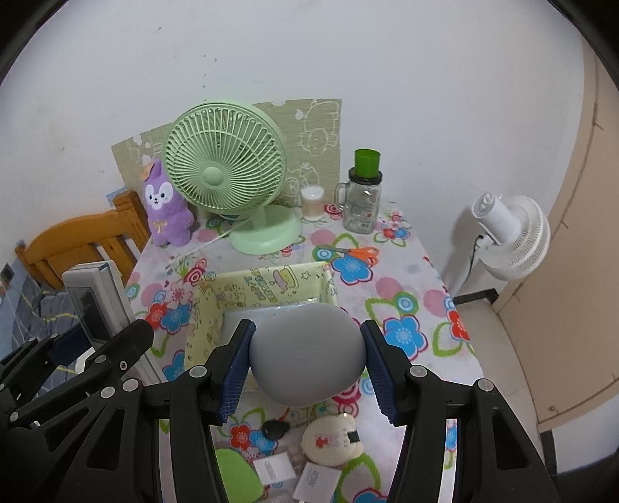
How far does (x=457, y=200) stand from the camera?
0.66 m

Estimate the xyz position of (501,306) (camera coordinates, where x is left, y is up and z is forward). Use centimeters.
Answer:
(-116.1, -25.1, 106.7)

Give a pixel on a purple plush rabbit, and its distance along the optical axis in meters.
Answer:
(166,211), 0.483 meters

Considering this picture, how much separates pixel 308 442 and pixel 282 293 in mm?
230

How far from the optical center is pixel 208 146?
28.9cm

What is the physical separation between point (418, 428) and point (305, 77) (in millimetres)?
568

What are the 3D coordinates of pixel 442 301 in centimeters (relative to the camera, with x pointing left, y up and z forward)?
(-25.7, -7.1, 39.9)

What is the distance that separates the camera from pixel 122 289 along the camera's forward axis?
103 millimetres

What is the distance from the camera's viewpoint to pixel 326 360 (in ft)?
0.33

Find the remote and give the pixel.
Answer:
[99,306]

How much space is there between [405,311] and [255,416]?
0.30 meters

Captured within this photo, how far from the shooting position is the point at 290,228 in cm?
53.6

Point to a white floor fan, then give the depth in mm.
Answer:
(507, 236), 521 mm

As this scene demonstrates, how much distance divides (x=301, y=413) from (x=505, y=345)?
1.38 metres

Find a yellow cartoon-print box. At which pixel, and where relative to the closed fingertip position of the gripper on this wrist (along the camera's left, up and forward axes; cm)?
[267, 288], offset (6.4, -0.1, 23.5)

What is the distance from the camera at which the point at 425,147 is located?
1.749 ft

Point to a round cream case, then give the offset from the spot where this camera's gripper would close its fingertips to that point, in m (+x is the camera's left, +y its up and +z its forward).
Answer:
(333, 439), offset (-0.032, -0.193, 0.121)

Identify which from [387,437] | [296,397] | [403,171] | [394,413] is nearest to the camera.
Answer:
[394,413]

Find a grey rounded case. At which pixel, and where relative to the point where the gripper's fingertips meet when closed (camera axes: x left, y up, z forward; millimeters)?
[308,354], offset (1, -3, -29)

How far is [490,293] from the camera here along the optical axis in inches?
46.38

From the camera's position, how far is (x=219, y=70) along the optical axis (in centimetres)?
35.6

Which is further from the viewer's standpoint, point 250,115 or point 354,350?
point 250,115
